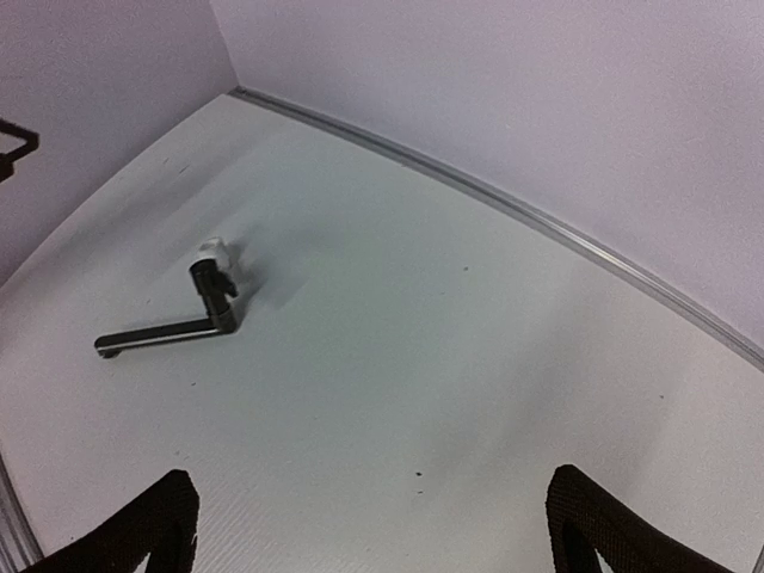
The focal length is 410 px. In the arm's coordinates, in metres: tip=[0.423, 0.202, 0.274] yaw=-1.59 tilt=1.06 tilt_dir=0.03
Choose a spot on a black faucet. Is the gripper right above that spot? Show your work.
Black faucet: at (213, 285)
Going straight down, the gripper lands at: (408, 522)
Error right in the picture ≈ -0.192 m
Error up in the picture ≈ 0.225 m
Picture right, in the arm's axes = (cos(yaw), sin(yaw)) = (cos(-1.59), sin(-1.59)) = (-0.019, -1.000)
Picture up, in the arm's axes = (-sin(yaw), cos(yaw)) = (1.000, -0.019)
Move = error right * picture right + error up * picture up = -0.192 * (-0.019, -1.000) + 0.225 * (1.000, -0.019) = (0.229, 0.188) m
Target = tip + move = (0.423, 0.202) + (0.229, 0.188) = (0.652, 0.390) m
Distance to move = sqrt(0.229^2 + 0.188^2) = 0.296 m
Lined up (within 0.02 m)? 0.296 >= 0.02, so no
